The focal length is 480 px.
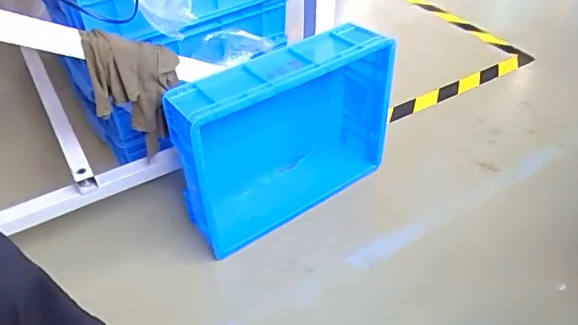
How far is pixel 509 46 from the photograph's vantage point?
4.480ft

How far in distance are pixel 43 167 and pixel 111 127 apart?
57.8cm

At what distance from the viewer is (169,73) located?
29.65 inches

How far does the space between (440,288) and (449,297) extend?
19 millimetres

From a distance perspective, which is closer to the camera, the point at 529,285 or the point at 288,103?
the point at 529,285

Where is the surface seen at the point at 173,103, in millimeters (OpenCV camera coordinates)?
(-178, -90, 740)

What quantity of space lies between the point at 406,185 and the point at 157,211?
1.592 feet

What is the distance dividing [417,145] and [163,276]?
23.08 inches

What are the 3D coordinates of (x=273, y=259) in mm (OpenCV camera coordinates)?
(-27, 171, 851)

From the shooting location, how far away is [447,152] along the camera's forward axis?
103.7 centimetres

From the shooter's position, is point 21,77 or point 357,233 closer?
point 357,233

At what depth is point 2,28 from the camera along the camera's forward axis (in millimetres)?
591

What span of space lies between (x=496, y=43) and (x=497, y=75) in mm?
143

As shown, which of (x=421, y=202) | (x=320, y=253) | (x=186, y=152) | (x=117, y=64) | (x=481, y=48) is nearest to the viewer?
(x=117, y=64)

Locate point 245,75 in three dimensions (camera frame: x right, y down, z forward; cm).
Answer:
(-7.2, -14.2, 79.1)

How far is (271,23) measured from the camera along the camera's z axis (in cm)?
98.6

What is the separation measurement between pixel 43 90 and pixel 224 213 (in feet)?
1.55

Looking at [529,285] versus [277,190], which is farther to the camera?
[277,190]

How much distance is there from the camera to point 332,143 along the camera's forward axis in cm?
102.7

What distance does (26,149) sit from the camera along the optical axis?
4.540 ft

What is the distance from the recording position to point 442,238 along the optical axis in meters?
0.89

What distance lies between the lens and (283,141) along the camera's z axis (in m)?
1.00

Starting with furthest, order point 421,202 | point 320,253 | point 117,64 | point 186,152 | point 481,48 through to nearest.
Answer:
1. point 481,48
2. point 421,202
3. point 320,253
4. point 186,152
5. point 117,64
